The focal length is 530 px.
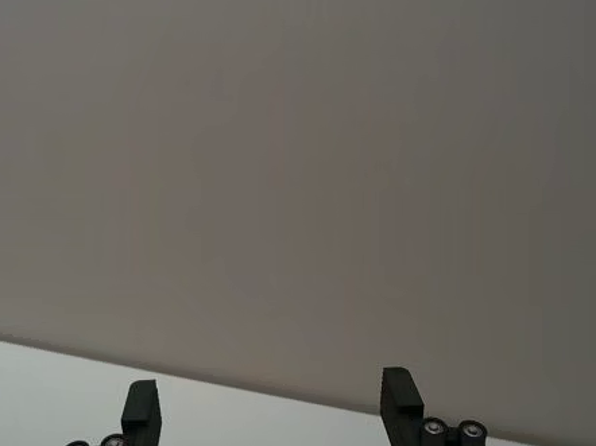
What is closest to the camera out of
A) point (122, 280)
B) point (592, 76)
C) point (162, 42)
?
point (592, 76)

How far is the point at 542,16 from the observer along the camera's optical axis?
13.45 inches

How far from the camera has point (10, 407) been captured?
41.6 centimetres

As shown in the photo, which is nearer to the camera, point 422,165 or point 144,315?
point 422,165

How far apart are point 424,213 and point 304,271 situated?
0.339 feet

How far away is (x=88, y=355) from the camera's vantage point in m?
0.498

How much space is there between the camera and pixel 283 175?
40.4 centimetres

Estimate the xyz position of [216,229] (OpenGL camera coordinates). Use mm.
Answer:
(-67, -6, -428)

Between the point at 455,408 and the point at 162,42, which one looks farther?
the point at 455,408

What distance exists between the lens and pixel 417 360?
443 mm

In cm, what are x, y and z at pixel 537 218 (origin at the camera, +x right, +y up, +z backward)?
(16.7, 0.2, -38.2)

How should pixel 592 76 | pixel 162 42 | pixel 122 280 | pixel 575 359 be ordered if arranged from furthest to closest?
1. pixel 122 280
2. pixel 575 359
3. pixel 162 42
4. pixel 592 76

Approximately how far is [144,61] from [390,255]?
23.5cm

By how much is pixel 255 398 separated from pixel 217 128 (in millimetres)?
235

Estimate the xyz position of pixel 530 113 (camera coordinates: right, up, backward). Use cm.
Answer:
(15.1, 7.1, -36.0)

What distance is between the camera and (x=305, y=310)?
441 mm

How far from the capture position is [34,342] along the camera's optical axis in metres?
0.506

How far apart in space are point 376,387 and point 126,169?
0.282 m

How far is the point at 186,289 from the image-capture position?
452 mm

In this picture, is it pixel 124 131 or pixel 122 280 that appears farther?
pixel 122 280

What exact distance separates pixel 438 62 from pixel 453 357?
23.2cm

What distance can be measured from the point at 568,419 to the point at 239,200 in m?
0.328

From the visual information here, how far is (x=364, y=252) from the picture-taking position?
1.354ft
